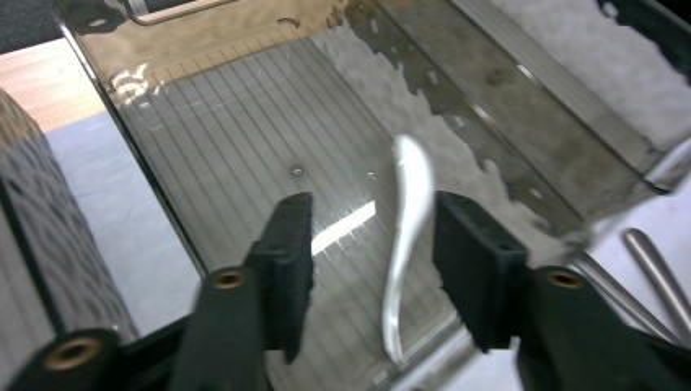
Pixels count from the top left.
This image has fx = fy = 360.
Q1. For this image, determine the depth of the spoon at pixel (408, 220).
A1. 0.228 meters

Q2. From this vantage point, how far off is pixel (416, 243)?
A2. 0.224 meters

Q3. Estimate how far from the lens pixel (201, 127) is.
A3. 0.234 meters

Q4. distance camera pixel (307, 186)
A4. 0.229 meters

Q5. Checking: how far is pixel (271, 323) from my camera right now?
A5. 0.075 meters

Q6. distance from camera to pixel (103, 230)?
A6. 0.197 meters

